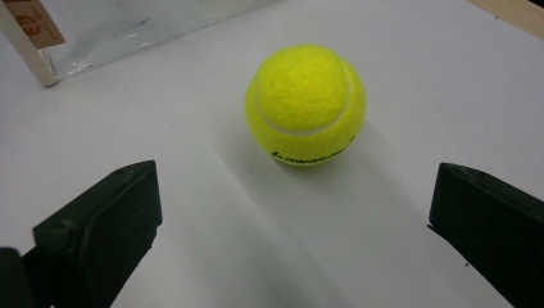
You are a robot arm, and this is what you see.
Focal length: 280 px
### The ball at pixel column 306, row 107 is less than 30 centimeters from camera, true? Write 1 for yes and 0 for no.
1

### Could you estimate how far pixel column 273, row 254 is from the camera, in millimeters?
149 millimeters

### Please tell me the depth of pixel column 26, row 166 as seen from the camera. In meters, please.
0.172 meters

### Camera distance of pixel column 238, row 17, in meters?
0.250 meters

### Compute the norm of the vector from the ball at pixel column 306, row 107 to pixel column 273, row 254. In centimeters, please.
8.0 centimeters

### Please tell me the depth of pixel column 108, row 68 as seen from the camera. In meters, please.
0.215 meters

